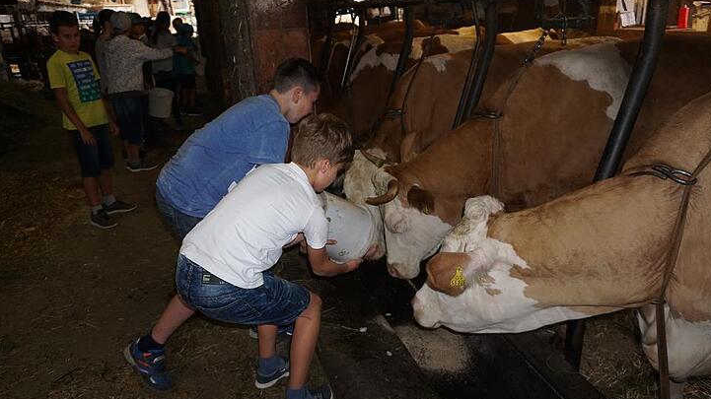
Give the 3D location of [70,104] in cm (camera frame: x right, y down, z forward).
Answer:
(-230, -76, 424)

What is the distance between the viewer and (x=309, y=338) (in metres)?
2.29

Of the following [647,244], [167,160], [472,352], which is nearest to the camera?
[647,244]

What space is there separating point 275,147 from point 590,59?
208cm

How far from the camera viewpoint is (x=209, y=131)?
8.15 ft

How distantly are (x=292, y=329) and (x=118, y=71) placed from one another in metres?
3.85

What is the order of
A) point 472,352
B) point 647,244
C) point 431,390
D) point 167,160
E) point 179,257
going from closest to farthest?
point 647,244, point 179,257, point 431,390, point 472,352, point 167,160

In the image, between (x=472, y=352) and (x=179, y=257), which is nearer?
(x=179, y=257)

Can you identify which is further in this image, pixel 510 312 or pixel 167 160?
pixel 167 160

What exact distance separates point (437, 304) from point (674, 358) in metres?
0.94

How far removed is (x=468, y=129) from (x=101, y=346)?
260 centimetres

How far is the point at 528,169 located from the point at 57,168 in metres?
6.53

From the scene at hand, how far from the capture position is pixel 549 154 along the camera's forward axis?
3.23 m

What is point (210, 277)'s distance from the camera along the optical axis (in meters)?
2.00

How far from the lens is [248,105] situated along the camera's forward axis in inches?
94.6

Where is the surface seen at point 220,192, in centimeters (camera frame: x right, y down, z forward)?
(-66, -3, 254)

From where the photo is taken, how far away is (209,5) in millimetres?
8715

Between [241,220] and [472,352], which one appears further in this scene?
[472,352]

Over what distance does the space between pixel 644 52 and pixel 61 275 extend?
164 inches

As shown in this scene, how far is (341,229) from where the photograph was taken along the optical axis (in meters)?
2.79

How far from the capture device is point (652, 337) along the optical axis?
2120 millimetres

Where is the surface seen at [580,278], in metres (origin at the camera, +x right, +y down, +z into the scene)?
(0.80, 0.28, 1.85)

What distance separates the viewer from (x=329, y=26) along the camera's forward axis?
6.31m
